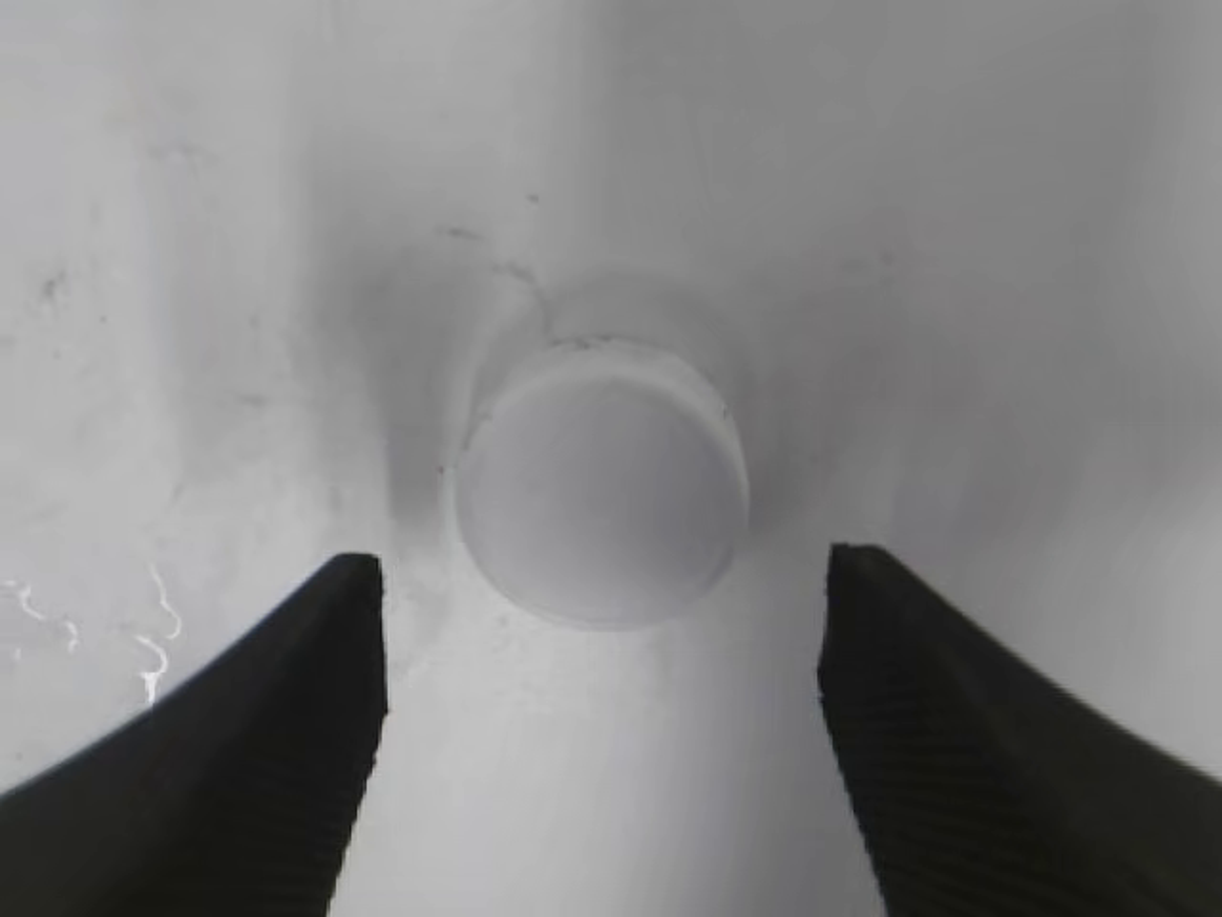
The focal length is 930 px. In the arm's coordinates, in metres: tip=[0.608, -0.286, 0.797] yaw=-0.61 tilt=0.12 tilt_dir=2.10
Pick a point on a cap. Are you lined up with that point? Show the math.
Cap: at (602, 493)
Spot straight below the gripper: (608, 604)
Gap right in the picture ≈ -0.001 m
Gap up in the picture ≈ 0.015 m
Picture right, in the arm's axes = (cos(yaw), sin(yaw)) = (cos(-0.61), sin(-0.61)) = (0.820, -0.573)
Picture up, in the arm's axes = (-sin(yaw), cos(yaw)) = (0.573, 0.820)
Move = gap right · picture right + gap up · picture up = -0.001 · (0.820, -0.573) + 0.015 · (0.573, 0.820) = (0.008, 0.013) m
Target = tip + move = (0.608, -0.286) + (0.008, 0.013) = (0.616, -0.273) m
Length of the move = √(0.008² + 0.013²) = 0.015 m
Lined up (within 0.02 m)? 0.015 < 0.02, so yes
